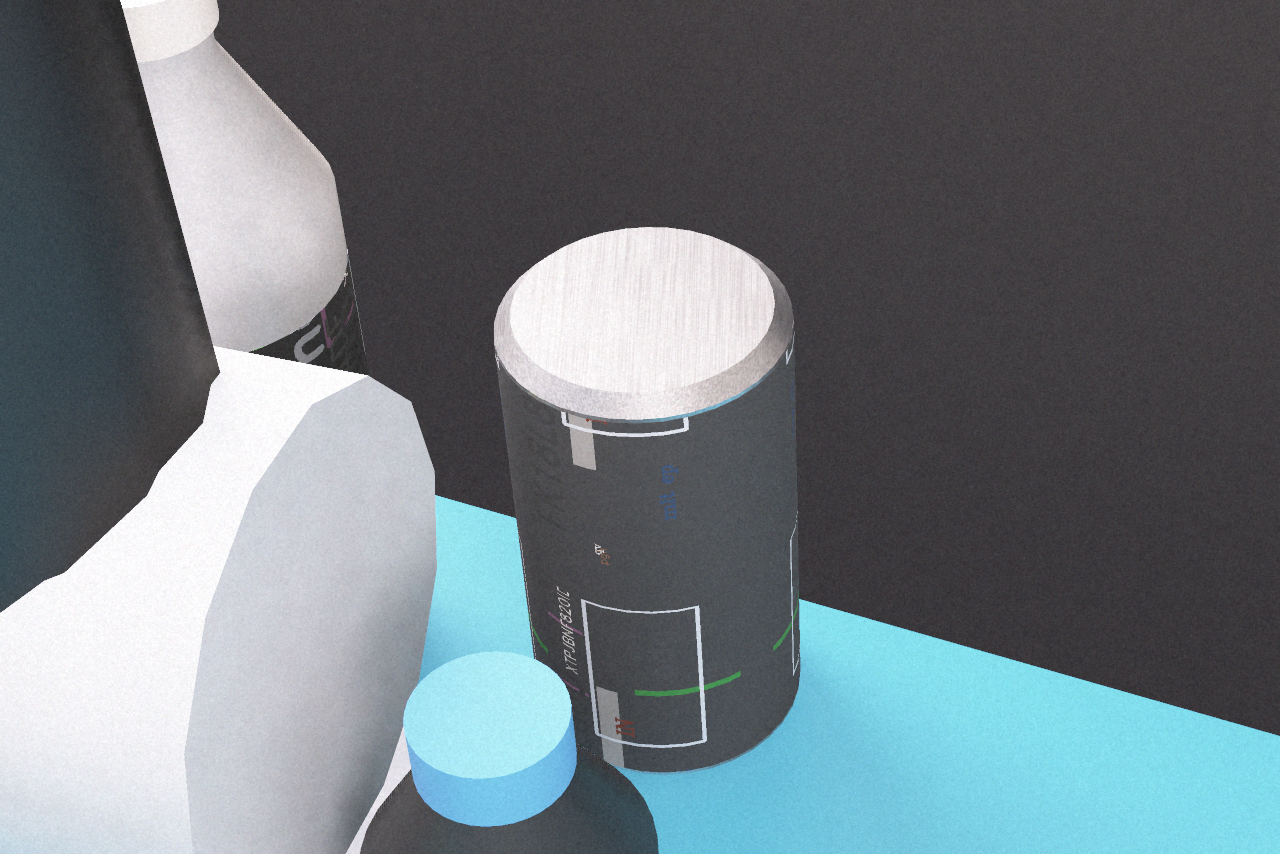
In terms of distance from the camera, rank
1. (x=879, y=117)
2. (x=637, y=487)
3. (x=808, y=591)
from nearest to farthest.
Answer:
(x=637, y=487), (x=879, y=117), (x=808, y=591)

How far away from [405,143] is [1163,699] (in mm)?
430

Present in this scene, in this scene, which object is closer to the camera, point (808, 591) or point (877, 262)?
point (877, 262)

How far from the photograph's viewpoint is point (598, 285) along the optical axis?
52.1cm

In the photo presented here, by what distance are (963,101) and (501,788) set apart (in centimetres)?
56.5

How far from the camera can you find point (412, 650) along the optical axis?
1.613 ft

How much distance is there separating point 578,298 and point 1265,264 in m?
0.467

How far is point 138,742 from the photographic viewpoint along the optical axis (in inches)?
15.81

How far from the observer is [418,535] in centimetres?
48.3

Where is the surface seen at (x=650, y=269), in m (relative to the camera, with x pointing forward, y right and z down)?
(0.524, 0.002, -0.035)

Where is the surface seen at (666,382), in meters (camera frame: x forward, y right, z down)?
(0.494, 0.006, -0.009)

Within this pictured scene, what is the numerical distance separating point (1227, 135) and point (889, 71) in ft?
0.439

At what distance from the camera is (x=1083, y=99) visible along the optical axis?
0.895 meters

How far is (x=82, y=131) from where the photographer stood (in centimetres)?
36.6

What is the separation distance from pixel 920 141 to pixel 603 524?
0.463 m

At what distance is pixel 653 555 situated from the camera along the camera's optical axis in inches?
20.40

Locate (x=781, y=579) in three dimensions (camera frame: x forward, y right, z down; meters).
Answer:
(0.546, 0.033, 0.035)

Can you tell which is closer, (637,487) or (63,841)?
(63,841)

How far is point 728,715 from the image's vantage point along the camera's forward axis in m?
0.558

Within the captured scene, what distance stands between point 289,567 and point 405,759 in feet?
0.395

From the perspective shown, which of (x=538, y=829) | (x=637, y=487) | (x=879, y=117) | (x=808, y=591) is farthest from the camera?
(x=808, y=591)

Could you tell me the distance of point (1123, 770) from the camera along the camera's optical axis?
0.565 metres

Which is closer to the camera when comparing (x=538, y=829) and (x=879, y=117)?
(x=538, y=829)
